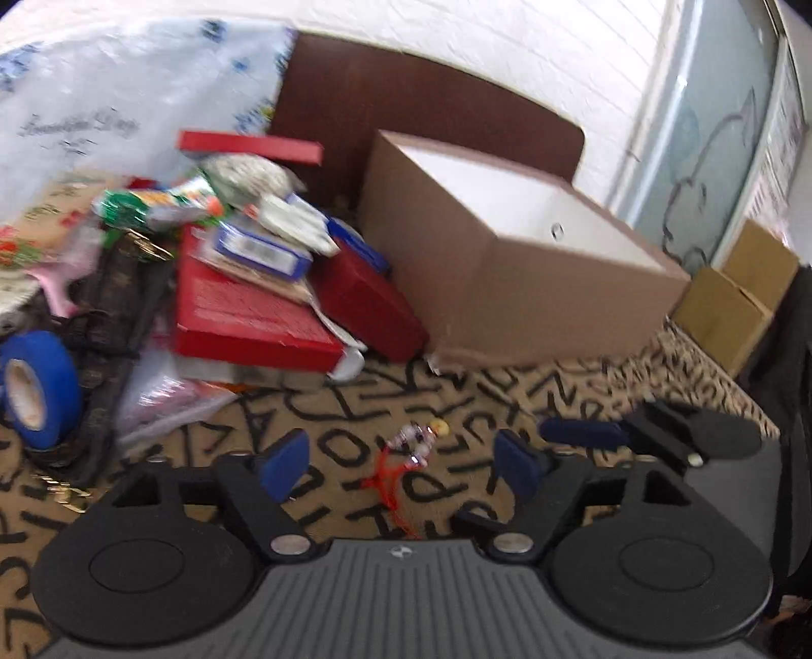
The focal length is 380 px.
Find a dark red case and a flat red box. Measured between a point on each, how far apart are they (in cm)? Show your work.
Dark red case: at (371, 302), depth ≈ 23.8 cm
Flat red box: at (244, 320), depth ≈ 19.3 cm
Difference across the image ≈ 6.8 cm
Depth difference = 23.8 - 19.3 = 4.5 cm
Straight-line distance = sqrt(difference across the image^2 + depth difference^2) = sqrt(6.8^2 + 4.5^2) = 8.2 cm
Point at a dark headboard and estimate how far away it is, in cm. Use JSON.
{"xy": [406, 97], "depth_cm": 39.2}
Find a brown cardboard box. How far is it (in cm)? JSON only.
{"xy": [513, 264], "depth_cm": 22.5}
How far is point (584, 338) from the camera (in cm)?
31.8
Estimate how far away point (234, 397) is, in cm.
20.4
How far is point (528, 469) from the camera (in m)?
0.102
